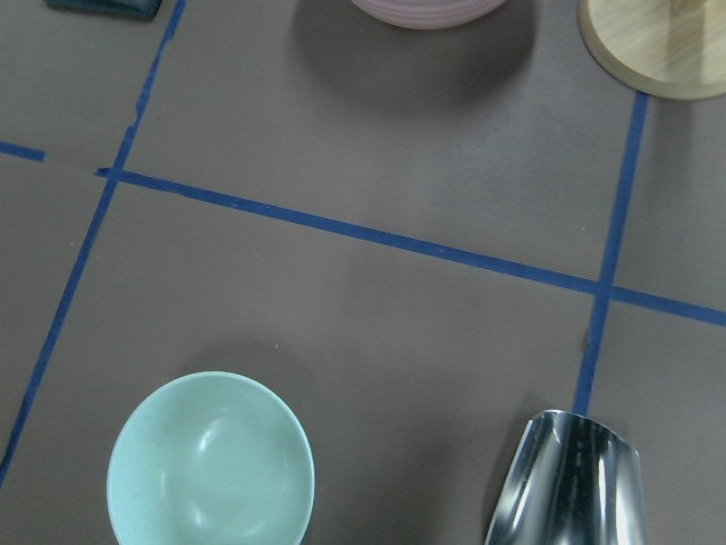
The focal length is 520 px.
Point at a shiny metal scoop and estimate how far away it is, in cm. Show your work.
Position in the image: (573, 488)
Edges: (507, 477), (640, 477)
Span in pixels = 640 - 507 = 133 px
True span ~ 8.4 cm
Distance from the camera = focal length * true span / span in pixels = 520 * 8.4 / 133 = 32.8 cm
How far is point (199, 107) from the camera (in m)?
0.45
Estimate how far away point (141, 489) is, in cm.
36.0
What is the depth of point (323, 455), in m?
0.38
